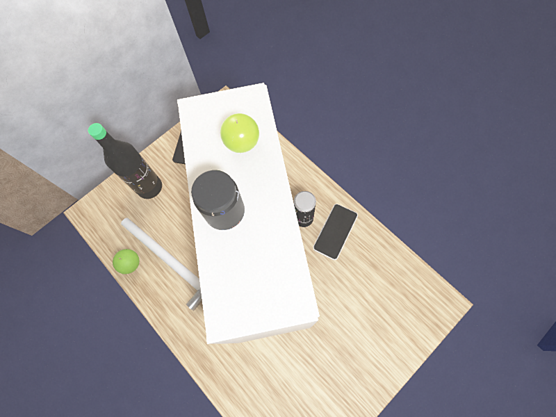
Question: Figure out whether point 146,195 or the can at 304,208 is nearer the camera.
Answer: the can at 304,208

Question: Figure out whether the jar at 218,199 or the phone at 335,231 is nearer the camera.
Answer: the jar

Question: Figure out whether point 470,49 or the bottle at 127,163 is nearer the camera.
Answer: the bottle at 127,163

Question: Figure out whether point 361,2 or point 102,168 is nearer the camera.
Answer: point 102,168

